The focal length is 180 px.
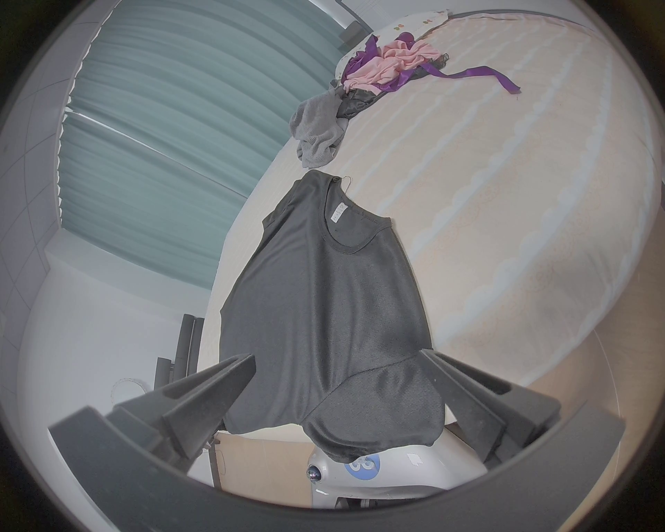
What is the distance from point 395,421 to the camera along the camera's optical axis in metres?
0.118

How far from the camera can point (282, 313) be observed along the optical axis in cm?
29.4

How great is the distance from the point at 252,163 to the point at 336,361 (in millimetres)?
1798

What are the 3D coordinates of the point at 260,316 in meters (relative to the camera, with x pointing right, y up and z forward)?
(-0.149, -0.106, 0.353)

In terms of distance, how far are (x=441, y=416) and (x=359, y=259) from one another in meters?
0.176

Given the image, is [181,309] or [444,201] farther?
[181,309]

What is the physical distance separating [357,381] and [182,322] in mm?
2625

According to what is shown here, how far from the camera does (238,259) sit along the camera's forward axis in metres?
0.736

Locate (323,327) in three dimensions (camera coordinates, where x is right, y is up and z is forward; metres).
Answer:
(-0.010, -0.074, 0.212)

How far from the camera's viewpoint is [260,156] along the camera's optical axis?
1.408 m

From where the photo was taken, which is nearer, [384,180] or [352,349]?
[352,349]

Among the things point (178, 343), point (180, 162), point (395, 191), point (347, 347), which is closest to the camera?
point (347, 347)

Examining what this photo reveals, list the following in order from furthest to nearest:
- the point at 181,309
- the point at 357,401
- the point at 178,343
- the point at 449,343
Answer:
the point at 181,309
the point at 178,343
the point at 357,401
the point at 449,343

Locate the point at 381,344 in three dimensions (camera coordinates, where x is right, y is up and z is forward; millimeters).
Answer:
(45, -70, 151)

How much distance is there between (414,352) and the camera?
128 millimetres

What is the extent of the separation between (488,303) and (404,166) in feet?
0.636

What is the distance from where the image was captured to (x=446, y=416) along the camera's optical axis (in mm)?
101

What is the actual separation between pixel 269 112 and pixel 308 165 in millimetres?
1343

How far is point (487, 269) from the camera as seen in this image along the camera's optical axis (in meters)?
0.111

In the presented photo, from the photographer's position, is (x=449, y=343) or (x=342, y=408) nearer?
(x=449, y=343)

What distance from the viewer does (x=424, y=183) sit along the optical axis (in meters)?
0.180

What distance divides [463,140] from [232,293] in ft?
2.304

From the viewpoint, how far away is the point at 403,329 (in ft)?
0.466
